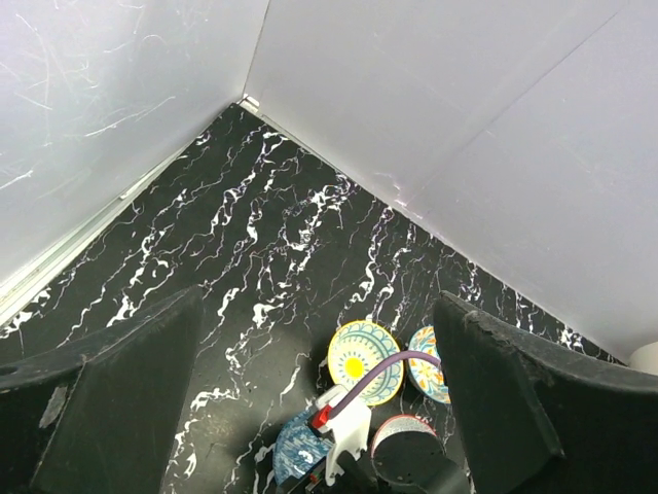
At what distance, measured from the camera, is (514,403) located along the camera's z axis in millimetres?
85

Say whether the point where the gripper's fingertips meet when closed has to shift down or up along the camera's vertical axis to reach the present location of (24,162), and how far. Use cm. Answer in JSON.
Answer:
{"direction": "up", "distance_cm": 11.0}

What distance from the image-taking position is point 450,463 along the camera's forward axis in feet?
0.98

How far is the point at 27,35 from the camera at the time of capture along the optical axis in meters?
0.33

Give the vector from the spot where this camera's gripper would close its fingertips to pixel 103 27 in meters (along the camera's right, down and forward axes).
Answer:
(-0.212, -0.236, 0.240)

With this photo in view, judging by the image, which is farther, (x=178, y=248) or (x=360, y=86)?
(x=360, y=86)

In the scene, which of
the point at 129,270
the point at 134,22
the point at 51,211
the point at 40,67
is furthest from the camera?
the point at 129,270

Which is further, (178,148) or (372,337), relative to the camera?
(178,148)

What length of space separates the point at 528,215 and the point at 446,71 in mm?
304

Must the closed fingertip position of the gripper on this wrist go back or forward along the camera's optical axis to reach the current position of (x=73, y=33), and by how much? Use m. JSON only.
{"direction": "forward", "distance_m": 0.214}

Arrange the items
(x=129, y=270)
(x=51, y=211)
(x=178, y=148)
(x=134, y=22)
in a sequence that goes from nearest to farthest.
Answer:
(x=134, y=22)
(x=51, y=211)
(x=129, y=270)
(x=178, y=148)

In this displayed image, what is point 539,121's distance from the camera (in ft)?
2.02

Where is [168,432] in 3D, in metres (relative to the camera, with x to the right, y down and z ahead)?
(-0.045, 0.053, 0.116)

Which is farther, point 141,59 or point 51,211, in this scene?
point 51,211

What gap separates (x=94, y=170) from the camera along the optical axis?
0.54m

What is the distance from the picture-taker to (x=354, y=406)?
1.248 ft

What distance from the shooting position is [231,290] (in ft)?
2.01

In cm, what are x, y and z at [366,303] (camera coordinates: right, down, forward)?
(7.7, 9.2, 69.7)

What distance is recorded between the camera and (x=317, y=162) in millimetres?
803

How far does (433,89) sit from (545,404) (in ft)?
2.16

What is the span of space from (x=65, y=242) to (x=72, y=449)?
1.897 ft

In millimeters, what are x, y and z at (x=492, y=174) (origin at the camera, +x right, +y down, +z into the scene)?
(302, -133, 707)

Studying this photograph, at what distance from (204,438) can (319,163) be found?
0.53m

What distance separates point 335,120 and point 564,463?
75.3 centimetres

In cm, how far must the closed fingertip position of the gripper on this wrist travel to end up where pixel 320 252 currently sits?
55.8

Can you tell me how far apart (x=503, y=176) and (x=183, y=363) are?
698 mm

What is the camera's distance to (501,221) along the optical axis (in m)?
0.77
